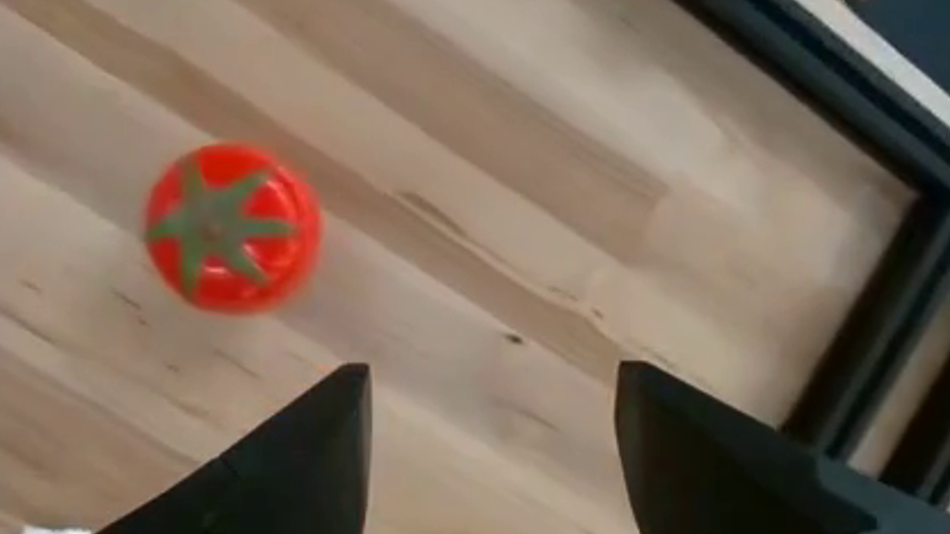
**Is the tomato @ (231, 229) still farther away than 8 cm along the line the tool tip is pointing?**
Yep.

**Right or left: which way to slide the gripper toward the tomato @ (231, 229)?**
left

